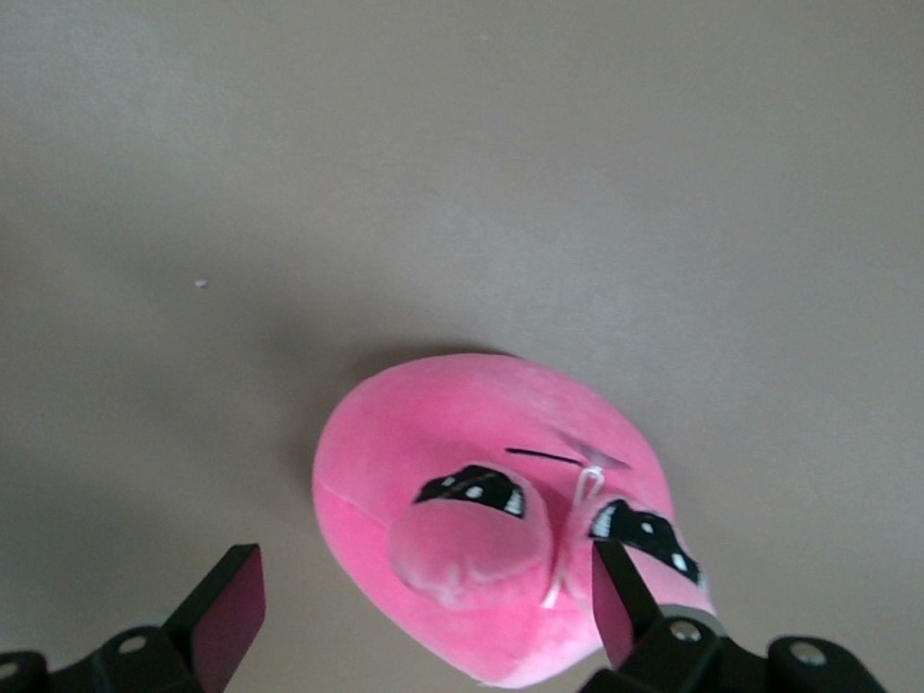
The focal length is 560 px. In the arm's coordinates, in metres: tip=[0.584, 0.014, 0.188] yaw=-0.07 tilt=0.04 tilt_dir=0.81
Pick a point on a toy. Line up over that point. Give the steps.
Toy: pixel (472, 472)
Where the gripper would land: (429, 545)
Error right in the picture ≈ 0.014 m
Error up in the picture ≈ 0.010 m
Picture right, in the arm's axes = (cos(yaw), sin(yaw)) = (cos(-0.07), sin(-0.07)) = (0.998, -0.070)
Picture up, in the arm's axes = (-sin(yaw), cos(yaw)) = (0.070, 0.998)
Move = error right · picture right + error up · picture up = 0.014 · (0.998, -0.070) + 0.010 · (0.070, 0.998) = (0.015, 0.009) m
Goal = tip + move = (0.584, 0.014) + (0.015, 0.009) = (0.599, 0.023) m
Length of the move = √(0.015² + 0.009²) = 0.017 m
Lined up already (within 0.02 m)? 0.017 < 0.02, so yes
